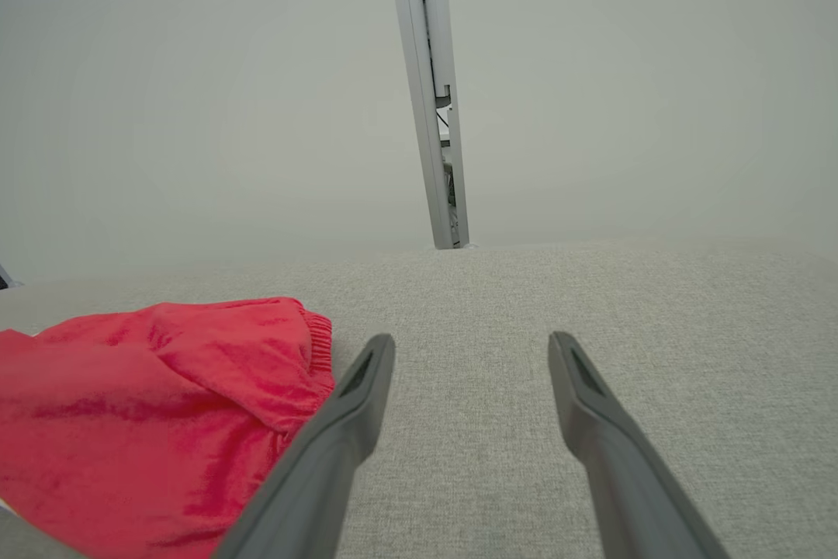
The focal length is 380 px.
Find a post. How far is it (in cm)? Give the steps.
Location: (434, 125)
Opposite edges: (415, 125), (458, 121)
Span in pixels = sqrt((458 - 415)^2 + (125 - 121)^2) = 43 px
Physical span: about 7.0 cm
Distance = focal length * physical span / span in pixels = 380 * 7.0 / 43 = 61.9 cm
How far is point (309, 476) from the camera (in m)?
0.066
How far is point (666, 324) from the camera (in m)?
0.268
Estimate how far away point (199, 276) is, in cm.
41.2
